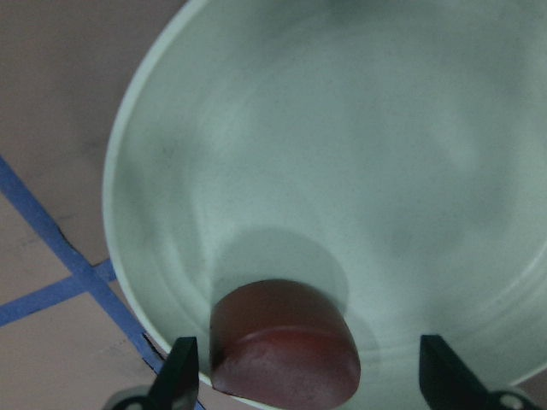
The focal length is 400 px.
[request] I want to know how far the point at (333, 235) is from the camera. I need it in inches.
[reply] Depth: 6.4 inches.
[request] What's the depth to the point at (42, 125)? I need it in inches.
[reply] Depth: 5.5 inches.
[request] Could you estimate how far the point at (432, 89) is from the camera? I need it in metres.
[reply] Roughly 0.135 metres.
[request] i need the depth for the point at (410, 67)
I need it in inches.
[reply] Estimated at 5.2 inches.
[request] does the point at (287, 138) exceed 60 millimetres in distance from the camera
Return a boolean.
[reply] True
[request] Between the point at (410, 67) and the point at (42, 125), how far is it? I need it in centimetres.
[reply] roughly 12.9 centimetres
